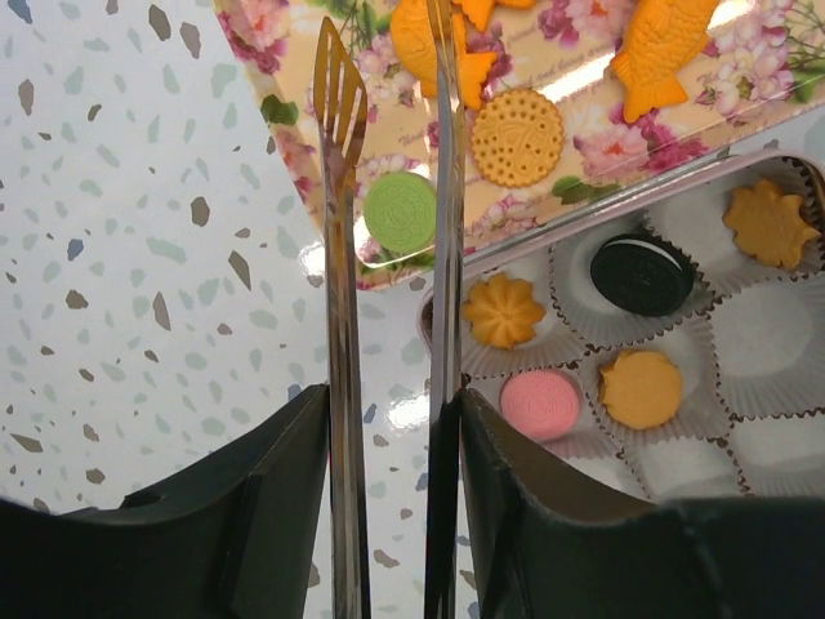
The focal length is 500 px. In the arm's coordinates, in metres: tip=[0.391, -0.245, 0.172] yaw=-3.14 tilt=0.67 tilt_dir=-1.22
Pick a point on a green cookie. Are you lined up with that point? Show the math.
Green cookie: pixel (400, 203)
Where the gripper would land if lowered straight down: (468, 306)
Error right in the picture: about -0.041 m
Error up in the picture: about 0.055 m
Picture right, in the arm's axes = (cos(yaw), sin(yaw)) = (cos(-3.14), sin(-3.14)) = (-1.000, -0.002)
Picture up, in the arm's axes = (-sin(yaw), cos(yaw)) = (0.002, -1.000)
Move = error right * picture right + error up * picture up = -0.041 * (-1.000, -0.002) + 0.055 * (0.002, -1.000) = (0.041, -0.055) m
Target = tip + move = (0.391, -0.245) + (0.041, -0.055) = (0.432, -0.300) m
Distance to move = sqrt(0.041^2 + (-0.055)^2) = 0.069 m
Lined up (within 0.02 m)? 0.069 >= 0.02, so no
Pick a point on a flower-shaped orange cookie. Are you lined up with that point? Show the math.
Flower-shaped orange cookie: pixel (766, 222)
Where the gripper would land if lowered straight down: (468, 306)
Error right in the picture: about 0.136 m
Error up in the picture: about 0.050 m
Picture right, in the arm's axes = (cos(yaw), sin(yaw)) = (cos(-3.14), sin(-3.14)) = (-1.000, -0.002)
Picture up, in the arm's axes = (-sin(yaw), cos(yaw)) = (0.002, -1.000)
Move = error right * picture right + error up * picture up = 0.136 * (-1.000, -0.002) + 0.050 * (0.002, -1.000) = (-0.136, -0.050) m
Target = tip + move = (0.391, -0.245) + (-0.136, -0.050) = (0.255, -0.295) m
Distance to move = sqrt((-0.136)^2 + (-0.050)^2) = 0.145 m
Lined up (within 0.02 m)? 0.145 >= 0.02, so no
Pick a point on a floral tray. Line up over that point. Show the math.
Floral tray: pixel (754, 78)
Where the gripper would land if lowered straight down: (468, 306)
Error right in the picture: about 0.130 m
Error up in the picture: about 0.116 m
Picture right, in the arm's axes = (cos(yaw), sin(yaw)) = (cos(-3.14), sin(-3.14)) = (-1.000, -0.002)
Picture up, in the arm's axes = (-sin(yaw), cos(yaw)) = (0.002, -1.000)
Move = error right * picture right + error up * picture up = 0.130 * (-1.000, -0.002) + 0.116 * (0.002, -1.000) = (-0.130, -0.116) m
Target = tip + move = (0.391, -0.245) + (-0.130, -0.116) = (0.261, -0.361) m
Distance to move = sqrt((-0.130)^2 + (-0.116)^2) = 0.174 m
Already lined up (within 0.02 m)? 0.174 >= 0.02, so no
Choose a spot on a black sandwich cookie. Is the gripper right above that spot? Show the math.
Black sandwich cookie: pixel (640, 271)
Where the gripper would land if lowered straight down: (468, 306)
Error right in the picture: about 0.084 m
Error up in the picture: about 0.026 m
Picture right, in the arm's axes = (cos(yaw), sin(yaw)) = (cos(-3.14), sin(-3.14)) = (-1.000, -0.002)
Picture up, in the arm's axes = (-sin(yaw), cos(yaw)) = (0.002, -1.000)
Move = error right * picture right + error up * picture up = 0.084 * (-1.000, -0.002) + 0.026 * (0.002, -1.000) = (-0.084, -0.026) m
Target = tip + move = (0.391, -0.245) + (-0.084, -0.026) = (0.307, -0.271) m
Distance to move = sqrt((-0.084)^2 + (-0.026)^2) = 0.088 m
Lined up (within 0.02 m)? 0.088 >= 0.02, so no
